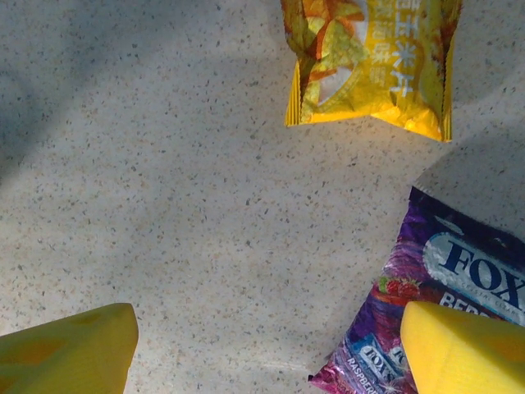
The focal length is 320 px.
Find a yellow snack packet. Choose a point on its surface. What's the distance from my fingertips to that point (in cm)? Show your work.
Where the fingertips would meet: pixel (268, 319), depth ≈ 9.3 cm
Yellow snack packet: pixel (374, 57), depth ≈ 20.8 cm
Forward = object depth − fingertip depth = 20.8 − 9.3 = 11.5 cm
Right of the fingertips ≈ 7.1 cm
Down from the fingertips ≈ -12.8 cm
Distance = √(forward² + right² + down²) = √(11.5² + 7.1² + (-12.8)²) = 18.6 cm
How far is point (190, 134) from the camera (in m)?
0.262
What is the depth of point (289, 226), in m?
0.250
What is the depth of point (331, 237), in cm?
24.7
